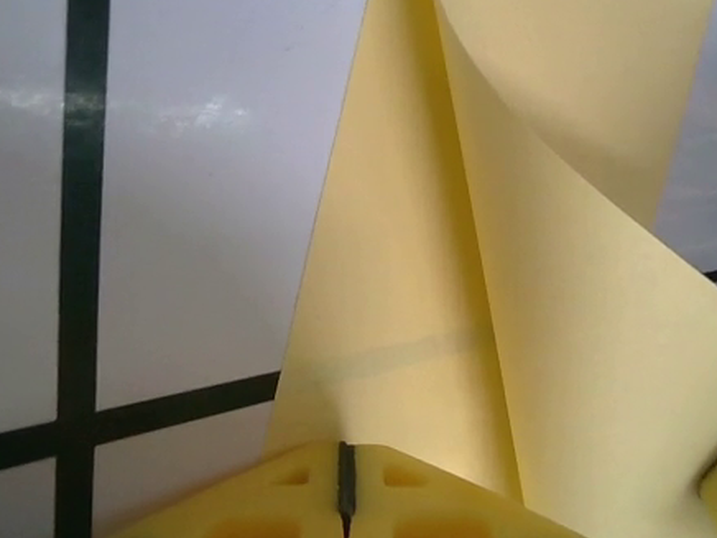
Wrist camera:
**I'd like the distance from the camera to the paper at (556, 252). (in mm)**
88

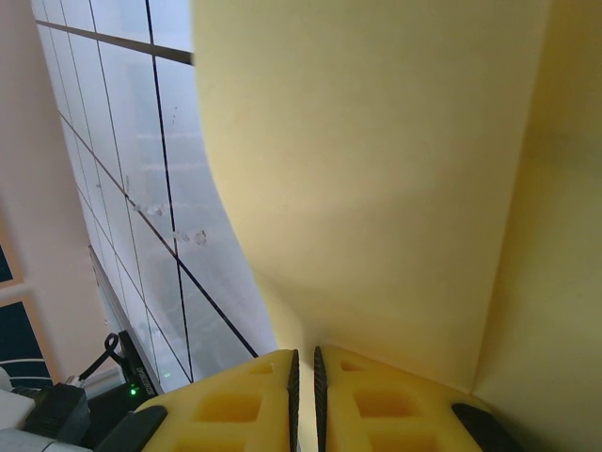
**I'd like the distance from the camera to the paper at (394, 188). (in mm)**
64

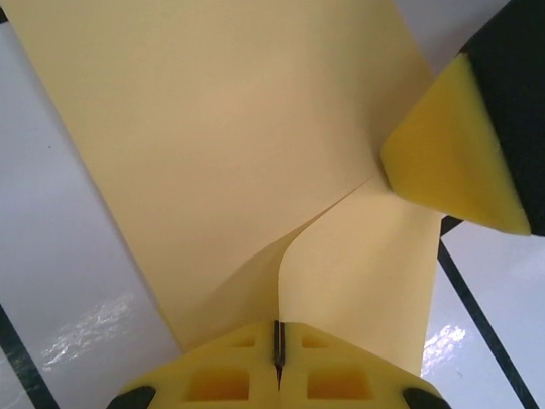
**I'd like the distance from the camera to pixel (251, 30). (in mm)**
105

